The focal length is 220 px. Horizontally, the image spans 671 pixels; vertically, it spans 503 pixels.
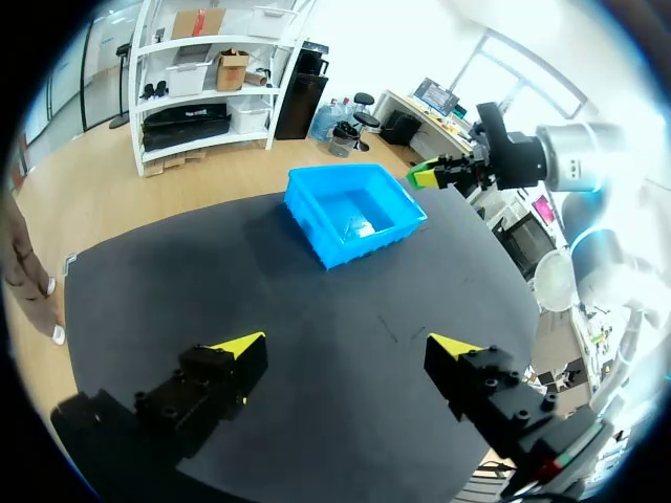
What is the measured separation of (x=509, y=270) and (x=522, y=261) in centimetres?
112.2

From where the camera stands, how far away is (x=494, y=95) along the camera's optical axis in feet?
6.782

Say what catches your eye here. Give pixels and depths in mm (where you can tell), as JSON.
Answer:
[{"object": "green cube", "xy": [425, 174], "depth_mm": 269}, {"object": "blue box", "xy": [397, 225]}]

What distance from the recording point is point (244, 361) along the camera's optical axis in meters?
0.077

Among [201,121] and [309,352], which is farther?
[201,121]

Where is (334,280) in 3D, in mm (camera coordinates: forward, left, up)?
(334, 16, -36)

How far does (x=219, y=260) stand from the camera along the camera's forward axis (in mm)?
280

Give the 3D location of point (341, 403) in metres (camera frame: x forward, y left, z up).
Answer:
(0.229, 0.005, -0.183)

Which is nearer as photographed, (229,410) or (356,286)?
(229,410)

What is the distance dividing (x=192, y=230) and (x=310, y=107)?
188.3cm

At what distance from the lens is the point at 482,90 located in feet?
7.023

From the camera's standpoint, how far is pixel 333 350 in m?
0.269

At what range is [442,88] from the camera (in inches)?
80.76

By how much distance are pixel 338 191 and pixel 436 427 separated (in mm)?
478

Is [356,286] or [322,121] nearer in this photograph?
[356,286]

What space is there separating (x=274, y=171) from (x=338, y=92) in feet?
3.914

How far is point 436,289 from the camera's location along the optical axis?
41.5 centimetres

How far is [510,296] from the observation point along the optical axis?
0.538 meters
